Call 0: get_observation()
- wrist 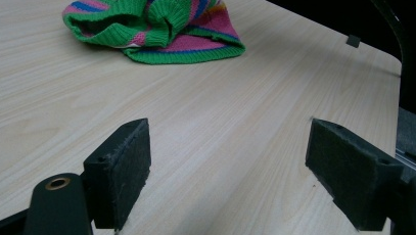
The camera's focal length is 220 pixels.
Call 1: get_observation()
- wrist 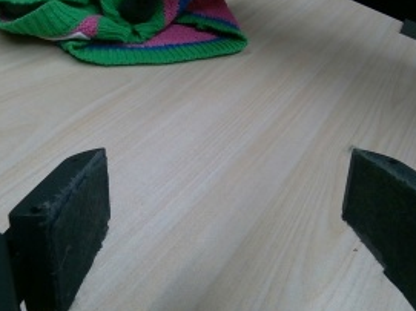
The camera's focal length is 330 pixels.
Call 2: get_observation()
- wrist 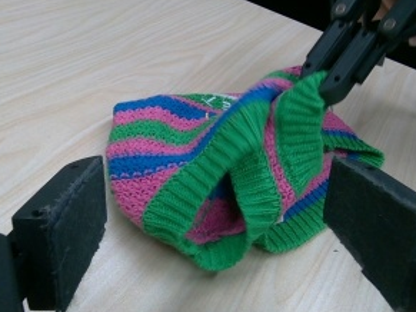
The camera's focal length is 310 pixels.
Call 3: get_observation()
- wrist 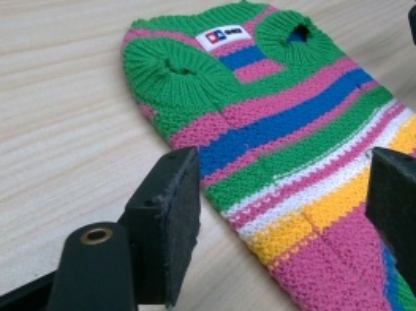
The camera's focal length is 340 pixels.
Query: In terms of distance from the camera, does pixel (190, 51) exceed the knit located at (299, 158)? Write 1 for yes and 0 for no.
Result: 1
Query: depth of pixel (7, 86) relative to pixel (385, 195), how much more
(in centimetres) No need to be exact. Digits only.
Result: 9
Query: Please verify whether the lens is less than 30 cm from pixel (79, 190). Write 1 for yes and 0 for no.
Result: 1
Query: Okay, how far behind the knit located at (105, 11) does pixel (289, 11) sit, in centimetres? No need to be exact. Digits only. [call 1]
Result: 12
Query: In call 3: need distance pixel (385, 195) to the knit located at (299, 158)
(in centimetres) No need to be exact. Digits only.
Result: 9
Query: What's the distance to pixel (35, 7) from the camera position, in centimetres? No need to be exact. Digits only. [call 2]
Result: 33
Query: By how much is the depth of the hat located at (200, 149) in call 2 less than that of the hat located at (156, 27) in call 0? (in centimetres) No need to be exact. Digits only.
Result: 8
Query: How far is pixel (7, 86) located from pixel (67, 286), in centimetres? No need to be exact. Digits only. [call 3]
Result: 15
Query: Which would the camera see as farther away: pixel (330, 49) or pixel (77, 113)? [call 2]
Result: pixel (77, 113)
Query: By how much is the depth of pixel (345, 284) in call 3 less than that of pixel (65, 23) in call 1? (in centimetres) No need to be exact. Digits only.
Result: 8
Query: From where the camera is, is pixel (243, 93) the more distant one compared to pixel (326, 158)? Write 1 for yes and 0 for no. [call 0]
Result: 1
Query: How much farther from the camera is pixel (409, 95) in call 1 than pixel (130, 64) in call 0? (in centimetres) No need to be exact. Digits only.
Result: 6
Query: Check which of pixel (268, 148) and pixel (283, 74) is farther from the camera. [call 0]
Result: pixel (283, 74)
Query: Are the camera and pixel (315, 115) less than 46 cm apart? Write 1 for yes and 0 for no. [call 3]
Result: 1
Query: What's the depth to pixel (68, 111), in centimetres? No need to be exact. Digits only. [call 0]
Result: 18
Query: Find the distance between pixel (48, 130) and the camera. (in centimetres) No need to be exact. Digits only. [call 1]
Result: 19
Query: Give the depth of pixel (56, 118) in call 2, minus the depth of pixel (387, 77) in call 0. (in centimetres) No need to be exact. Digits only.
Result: -11
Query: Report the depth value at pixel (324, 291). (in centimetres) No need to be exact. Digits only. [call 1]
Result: 16
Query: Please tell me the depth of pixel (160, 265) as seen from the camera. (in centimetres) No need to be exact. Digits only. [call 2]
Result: 16
